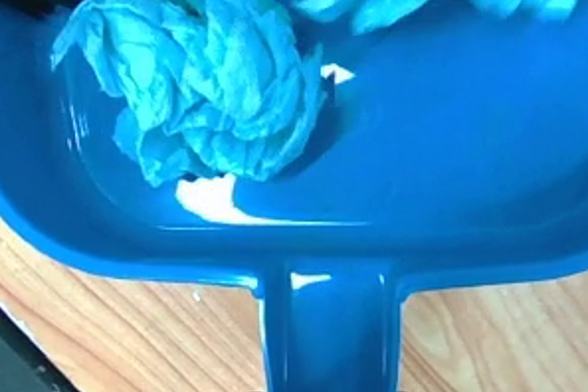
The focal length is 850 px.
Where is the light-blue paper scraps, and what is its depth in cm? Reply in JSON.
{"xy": [196, 72], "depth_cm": 12.9}
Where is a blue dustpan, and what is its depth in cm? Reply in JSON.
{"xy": [533, 143], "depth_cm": 14.1}
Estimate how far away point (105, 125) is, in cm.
14.4
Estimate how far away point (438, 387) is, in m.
0.20
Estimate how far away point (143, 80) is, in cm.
13.0
